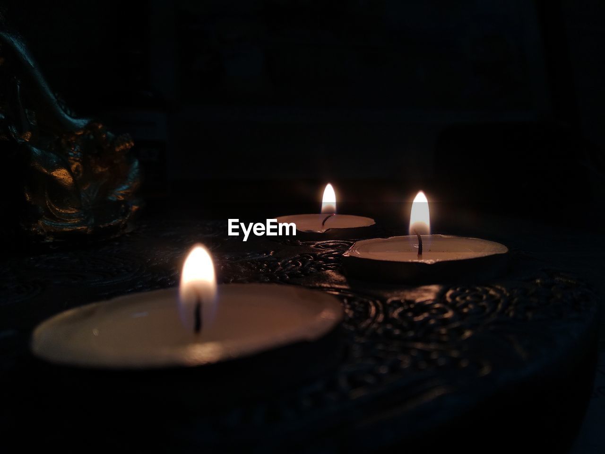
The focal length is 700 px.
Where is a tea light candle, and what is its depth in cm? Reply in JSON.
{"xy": [186, 323], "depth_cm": 8.7}
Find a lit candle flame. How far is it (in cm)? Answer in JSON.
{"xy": [197, 290], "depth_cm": 8.5}
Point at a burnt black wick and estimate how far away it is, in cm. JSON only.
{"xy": [197, 316], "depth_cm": 8.4}
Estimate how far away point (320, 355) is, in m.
0.079
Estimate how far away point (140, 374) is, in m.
0.070
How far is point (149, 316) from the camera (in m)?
0.091
